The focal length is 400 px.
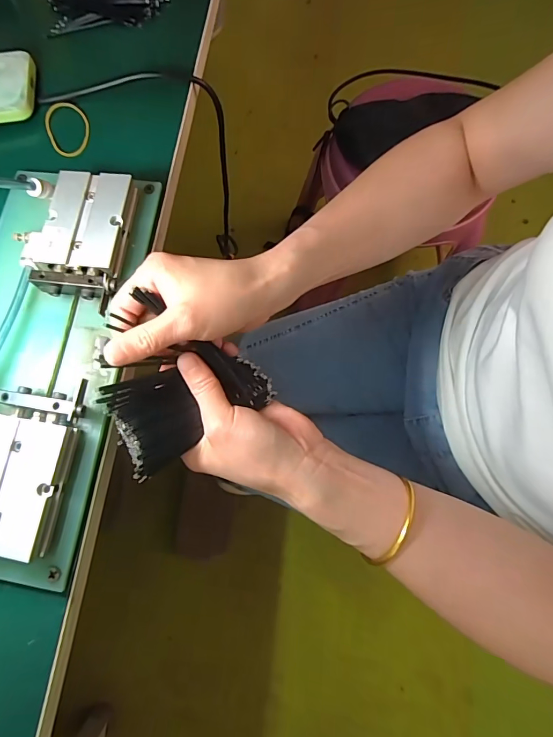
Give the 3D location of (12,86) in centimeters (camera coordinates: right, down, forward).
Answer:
(-22.3, -23.9, 29.4)

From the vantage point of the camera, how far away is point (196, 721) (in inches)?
34.96

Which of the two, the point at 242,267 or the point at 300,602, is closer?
the point at 242,267

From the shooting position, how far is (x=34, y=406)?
230 millimetres

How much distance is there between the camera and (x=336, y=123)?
2.105ft

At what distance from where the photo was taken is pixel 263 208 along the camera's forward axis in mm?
1122

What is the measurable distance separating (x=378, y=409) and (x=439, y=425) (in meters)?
0.15

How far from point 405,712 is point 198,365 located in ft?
3.30

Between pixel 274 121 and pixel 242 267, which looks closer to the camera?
pixel 242 267

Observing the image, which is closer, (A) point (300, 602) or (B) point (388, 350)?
(B) point (388, 350)

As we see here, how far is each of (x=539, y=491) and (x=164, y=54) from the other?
461mm

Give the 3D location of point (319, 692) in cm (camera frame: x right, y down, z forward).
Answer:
(7.7, 65.7, 89.9)

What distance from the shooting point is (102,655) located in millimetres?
846

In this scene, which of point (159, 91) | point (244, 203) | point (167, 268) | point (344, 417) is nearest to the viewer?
point (167, 268)

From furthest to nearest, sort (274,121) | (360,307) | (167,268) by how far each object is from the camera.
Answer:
(274,121) > (360,307) > (167,268)

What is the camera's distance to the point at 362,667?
0.91m

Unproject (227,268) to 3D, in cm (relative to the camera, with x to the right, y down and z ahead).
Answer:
(-3.2, -6.3, 23.9)

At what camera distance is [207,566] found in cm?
90.5

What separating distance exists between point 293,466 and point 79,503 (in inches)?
5.19

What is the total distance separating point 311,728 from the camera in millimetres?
892

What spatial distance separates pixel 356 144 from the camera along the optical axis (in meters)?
0.63

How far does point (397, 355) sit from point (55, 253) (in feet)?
1.31

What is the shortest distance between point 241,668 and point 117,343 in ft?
3.08
